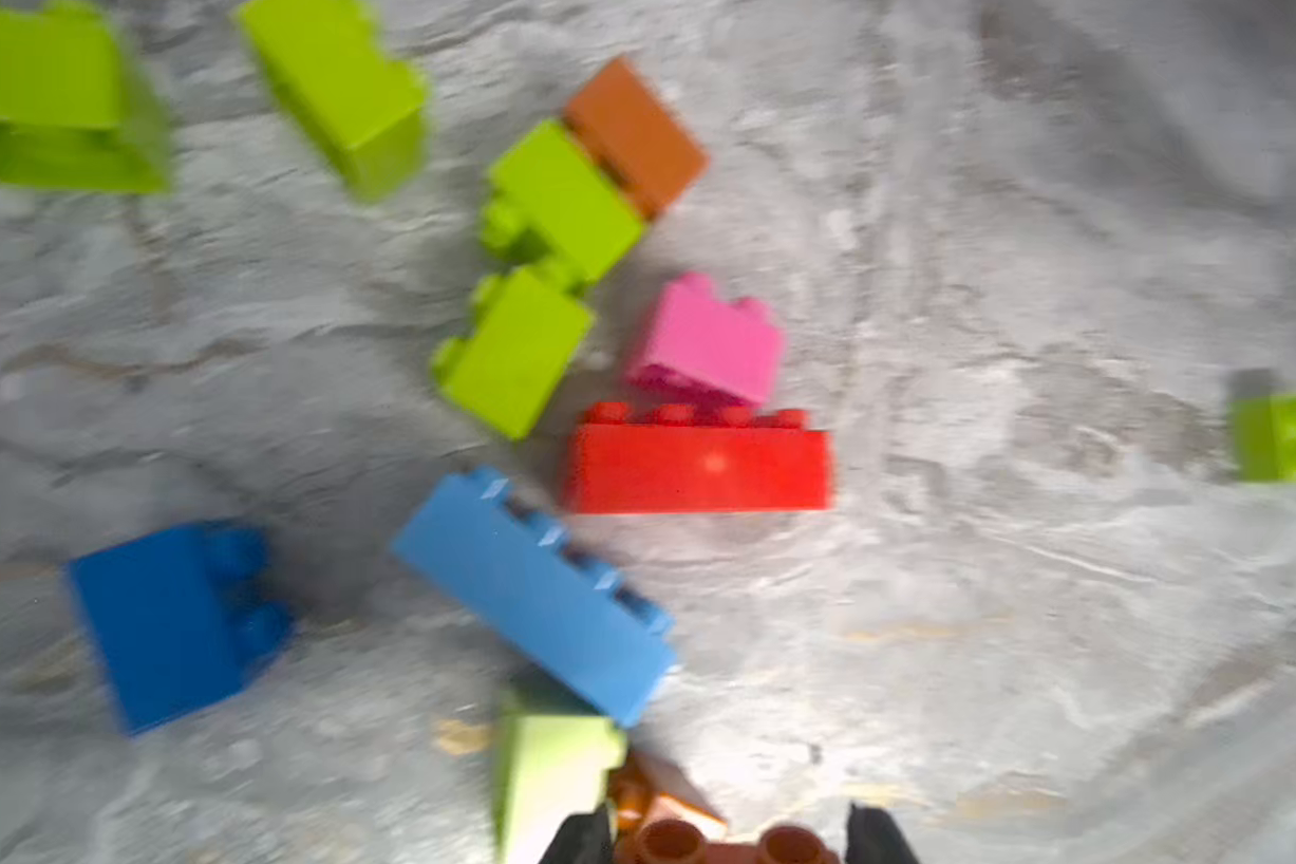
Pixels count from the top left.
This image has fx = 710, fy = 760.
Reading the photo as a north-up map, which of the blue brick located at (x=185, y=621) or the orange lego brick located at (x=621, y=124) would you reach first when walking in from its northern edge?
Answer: The orange lego brick
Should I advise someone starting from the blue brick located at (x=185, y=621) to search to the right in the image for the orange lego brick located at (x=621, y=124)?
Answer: Yes
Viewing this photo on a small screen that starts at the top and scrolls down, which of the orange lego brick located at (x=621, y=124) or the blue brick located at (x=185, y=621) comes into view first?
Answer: The orange lego brick
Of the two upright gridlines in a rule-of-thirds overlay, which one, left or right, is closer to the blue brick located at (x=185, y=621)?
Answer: Left
